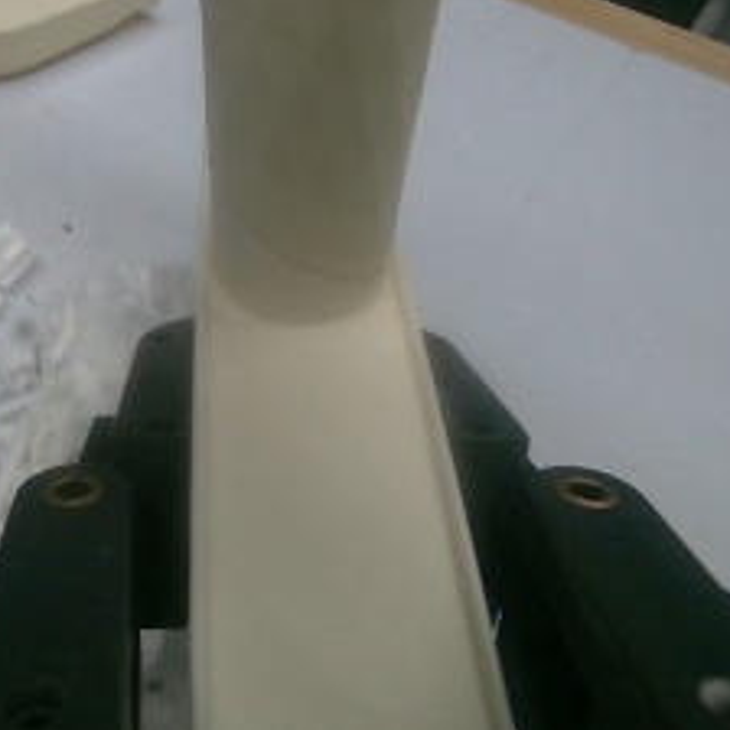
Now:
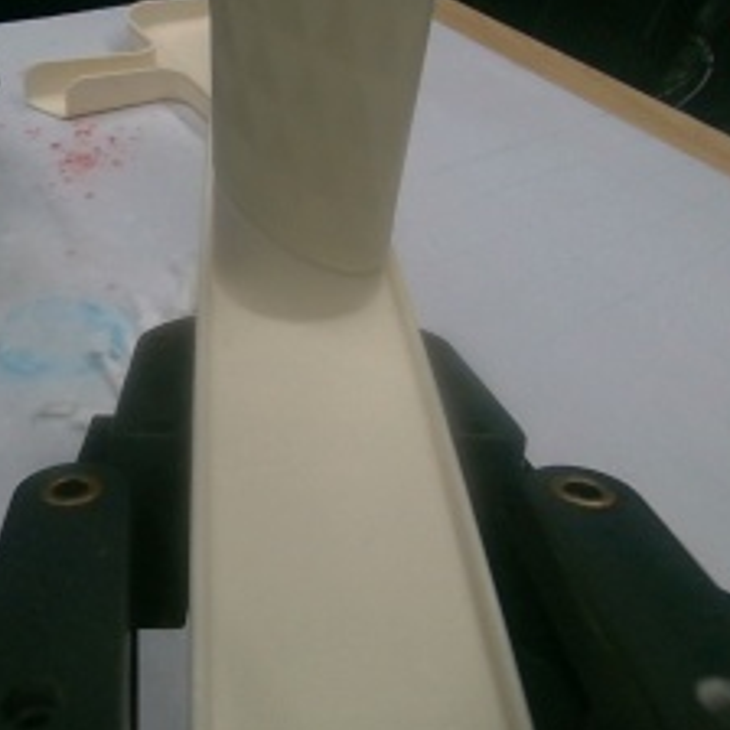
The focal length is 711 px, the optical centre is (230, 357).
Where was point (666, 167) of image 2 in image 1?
[499, 19]
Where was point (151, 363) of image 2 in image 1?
on the gripper
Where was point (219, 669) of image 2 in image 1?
moved
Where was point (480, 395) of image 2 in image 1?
on the gripper
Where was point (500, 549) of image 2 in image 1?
on the gripper
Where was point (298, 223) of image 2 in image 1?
moved
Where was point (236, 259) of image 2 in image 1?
moved
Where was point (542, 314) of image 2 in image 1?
[446, 252]
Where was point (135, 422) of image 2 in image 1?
on the gripper
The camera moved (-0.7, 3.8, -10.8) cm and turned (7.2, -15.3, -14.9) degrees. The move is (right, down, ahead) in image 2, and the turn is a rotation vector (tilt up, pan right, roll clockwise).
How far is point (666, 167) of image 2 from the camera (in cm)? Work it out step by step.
Same point in image 1: (499, 19)
Lens distortion: small
Corrected for the turn = (499, 19) rotated by (-7.2, 15.3, 14.9) degrees = (806, 190)
Parallax in x = 806 − 666 = 140 px
Pixels from centre = 806 − 230 = 576 px
Depth = (focal length × move right − pixels from centre × move ahead) ÷ parallax = (711 × (-0.7) − 576 × (-10.8)) ÷ 140 = (-497.7 − (-6220.8)) ÷ 140 = 5723.1 ÷ 140 = 40.9 cm
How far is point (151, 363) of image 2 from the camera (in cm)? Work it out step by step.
Same point in image 1: it moves with the camera, so can't triangulate
Depth ≈ 9.6 cm
